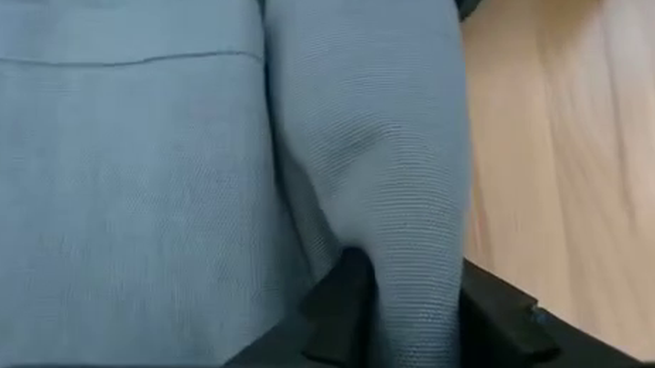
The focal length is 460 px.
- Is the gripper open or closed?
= Partly open, with material between its jaws
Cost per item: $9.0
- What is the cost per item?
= The cost per item is $9.0.
- Would the point at <113, 150> be farther from the viewpoint than the spot at <439, 228>? Write 1 for yes and 0 for no.
= 1
- please estimate depth for the spot at <361, 138>
[inches] Round it.
= 4
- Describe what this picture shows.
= A close-up of grey-blue fabric, with dark gripper parts at the bottom edge and a light wood-grain surface on the right.
